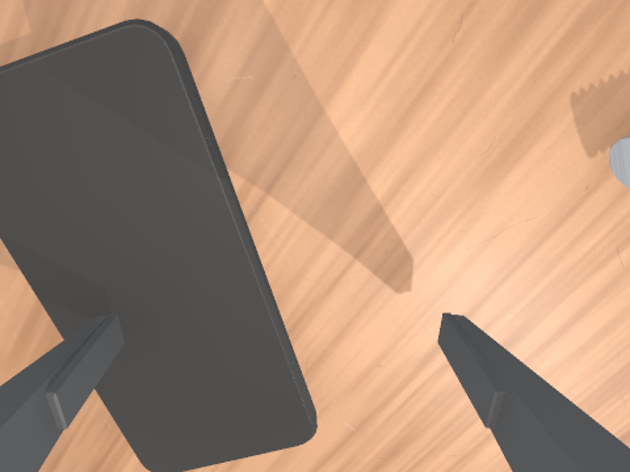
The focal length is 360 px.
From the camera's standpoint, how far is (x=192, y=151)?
0.318 feet

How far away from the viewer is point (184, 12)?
0.093 metres

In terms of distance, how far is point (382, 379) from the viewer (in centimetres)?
13.8

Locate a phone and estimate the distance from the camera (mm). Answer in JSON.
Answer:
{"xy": [134, 239], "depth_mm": 105}

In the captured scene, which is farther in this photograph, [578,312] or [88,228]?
[578,312]

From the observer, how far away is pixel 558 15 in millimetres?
99

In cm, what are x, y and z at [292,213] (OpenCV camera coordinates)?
(-0.8, -0.7, 11.3)

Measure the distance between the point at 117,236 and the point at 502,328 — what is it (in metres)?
0.133

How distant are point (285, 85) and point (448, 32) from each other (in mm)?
46

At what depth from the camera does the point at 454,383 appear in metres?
0.140

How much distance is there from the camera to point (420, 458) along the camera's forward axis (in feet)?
0.503

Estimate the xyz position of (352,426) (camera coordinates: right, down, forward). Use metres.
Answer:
(0.014, 0.076, 0.145)

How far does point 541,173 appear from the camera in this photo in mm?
114

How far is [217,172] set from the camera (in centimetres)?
10.0

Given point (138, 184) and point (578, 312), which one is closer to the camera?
point (138, 184)

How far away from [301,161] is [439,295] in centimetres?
6.6

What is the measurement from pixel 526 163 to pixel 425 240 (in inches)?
1.45
